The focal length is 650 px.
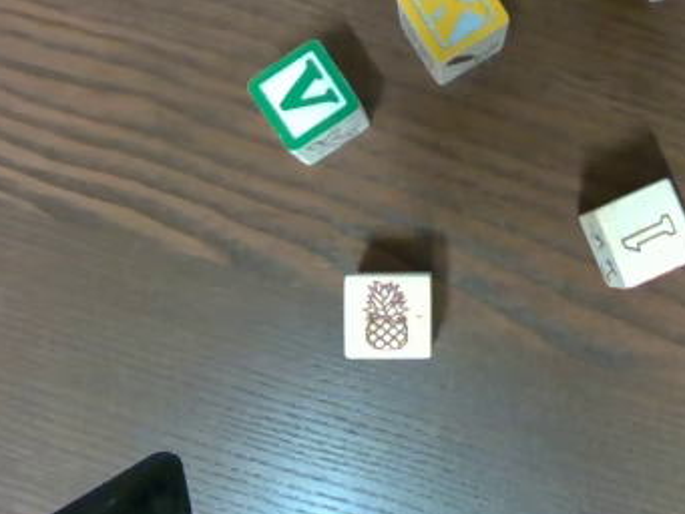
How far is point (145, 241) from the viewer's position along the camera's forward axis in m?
0.28

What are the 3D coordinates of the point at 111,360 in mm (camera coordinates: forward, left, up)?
(276, 90, -41)

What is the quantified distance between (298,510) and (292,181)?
0.430 ft

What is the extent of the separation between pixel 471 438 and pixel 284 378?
0.08m

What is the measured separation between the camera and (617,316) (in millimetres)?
245

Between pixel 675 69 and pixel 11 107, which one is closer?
pixel 675 69

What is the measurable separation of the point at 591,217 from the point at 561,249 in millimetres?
27

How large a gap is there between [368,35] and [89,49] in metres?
0.11

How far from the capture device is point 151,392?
274mm

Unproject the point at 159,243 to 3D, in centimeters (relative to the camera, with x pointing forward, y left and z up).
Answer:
(27.4, 7.1, 0.5)

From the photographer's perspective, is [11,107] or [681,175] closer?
[681,175]

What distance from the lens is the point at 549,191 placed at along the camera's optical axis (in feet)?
0.82

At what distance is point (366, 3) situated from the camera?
0.862 feet

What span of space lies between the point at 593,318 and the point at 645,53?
0.11 meters

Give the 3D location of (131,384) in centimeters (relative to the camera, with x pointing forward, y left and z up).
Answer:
(27.5, 8.2, -5.1)

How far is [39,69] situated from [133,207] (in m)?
0.07

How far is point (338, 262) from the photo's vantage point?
0.862 ft

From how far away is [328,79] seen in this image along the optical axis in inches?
9.16

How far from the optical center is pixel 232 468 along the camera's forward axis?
26.8 cm

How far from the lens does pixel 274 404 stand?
26.6 cm
